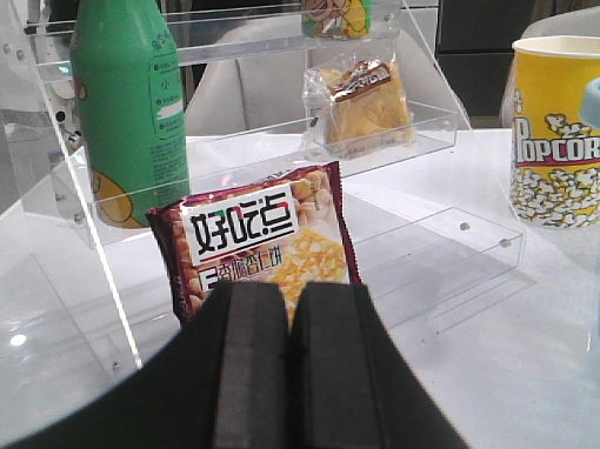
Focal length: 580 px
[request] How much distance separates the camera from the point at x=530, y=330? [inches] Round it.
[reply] 17 in
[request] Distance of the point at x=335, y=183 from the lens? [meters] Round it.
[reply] 0.42 m
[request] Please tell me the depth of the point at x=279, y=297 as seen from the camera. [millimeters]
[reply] 111 mm
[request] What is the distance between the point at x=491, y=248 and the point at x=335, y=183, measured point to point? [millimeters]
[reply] 217 mm
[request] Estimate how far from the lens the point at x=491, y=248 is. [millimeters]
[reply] 557 mm
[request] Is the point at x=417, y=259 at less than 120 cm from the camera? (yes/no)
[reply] yes
